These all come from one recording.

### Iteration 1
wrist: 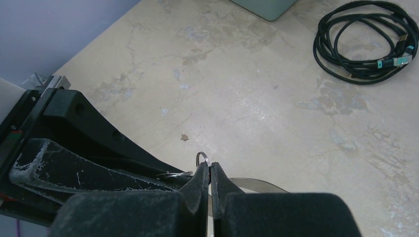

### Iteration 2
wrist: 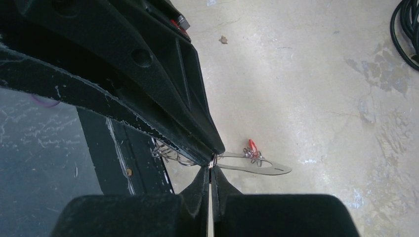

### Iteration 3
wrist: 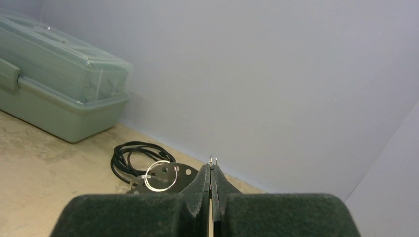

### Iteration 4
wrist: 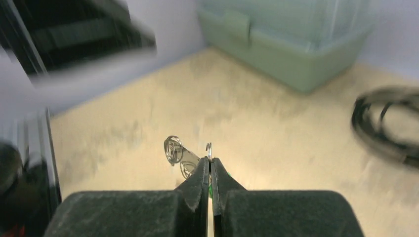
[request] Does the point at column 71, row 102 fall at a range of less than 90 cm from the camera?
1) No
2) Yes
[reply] 2
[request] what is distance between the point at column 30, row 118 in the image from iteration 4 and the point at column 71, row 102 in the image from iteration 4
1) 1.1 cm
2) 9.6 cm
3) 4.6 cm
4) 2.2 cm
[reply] 2
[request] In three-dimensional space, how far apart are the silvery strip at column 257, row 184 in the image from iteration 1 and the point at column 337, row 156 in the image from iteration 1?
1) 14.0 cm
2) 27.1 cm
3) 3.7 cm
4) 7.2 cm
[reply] 1
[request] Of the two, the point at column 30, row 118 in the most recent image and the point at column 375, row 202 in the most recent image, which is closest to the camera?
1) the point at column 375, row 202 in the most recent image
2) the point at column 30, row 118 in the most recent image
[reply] 1
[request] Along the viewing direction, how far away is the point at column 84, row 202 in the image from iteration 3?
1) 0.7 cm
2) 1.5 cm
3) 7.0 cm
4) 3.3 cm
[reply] 4
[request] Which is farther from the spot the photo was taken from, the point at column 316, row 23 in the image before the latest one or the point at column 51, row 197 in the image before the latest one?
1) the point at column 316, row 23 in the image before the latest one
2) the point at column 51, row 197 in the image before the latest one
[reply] 1
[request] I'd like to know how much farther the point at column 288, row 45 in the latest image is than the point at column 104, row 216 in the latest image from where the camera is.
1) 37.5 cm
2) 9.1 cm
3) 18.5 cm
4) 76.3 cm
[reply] 1
